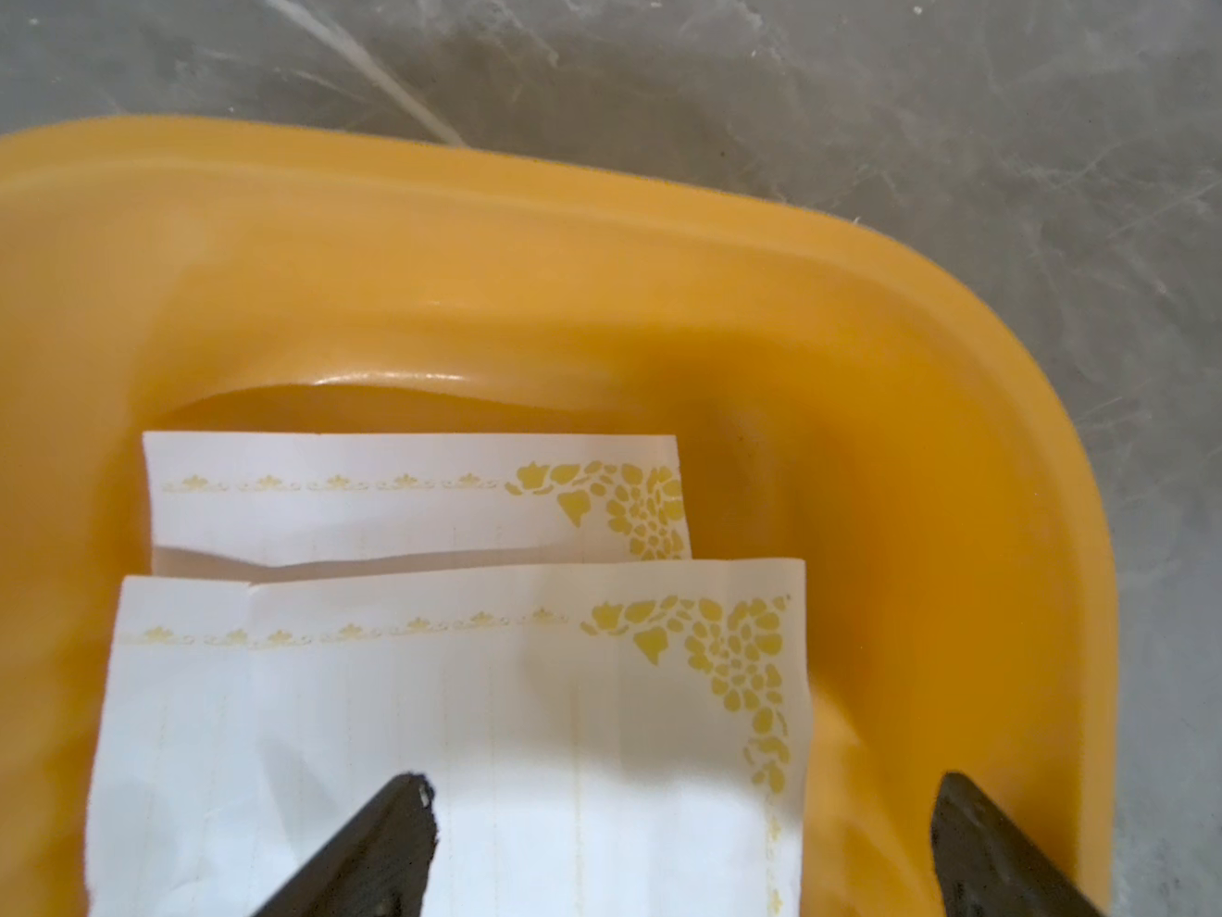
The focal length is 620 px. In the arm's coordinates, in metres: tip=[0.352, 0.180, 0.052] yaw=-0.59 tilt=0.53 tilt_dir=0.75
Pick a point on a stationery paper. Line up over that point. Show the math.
Stationery paper: pixel (595, 697)
Going straight down, the gripper lands at: (655, 747)
Gap right in the picture ≈ -0.011 m
Gap up in the picture ≈ 0.009 m
Picture right, in the arm's axes = (cos(yaw), sin(yaw)) = (cos(-0.59), sin(-0.59)) = (0.831, -0.556)
Picture up, in the arm's axes = (-sin(yaw), cos(yaw)) = (0.556, 0.831)
Move = gap right * picture right + gap up * picture up = -0.011 * (0.831, -0.556) + 0.009 * (0.556, 0.831) = (-0.004, 0.014) m
Target = tip + move = (0.352, 0.180) + (-0.004, 0.014) = (0.348, 0.194) m
Distance to move = sqrt((-0.004)^2 + 0.014^2) = 0.015 m
Lined up to begin with (within 0.02 m)? 0.015 < 0.02, so yes
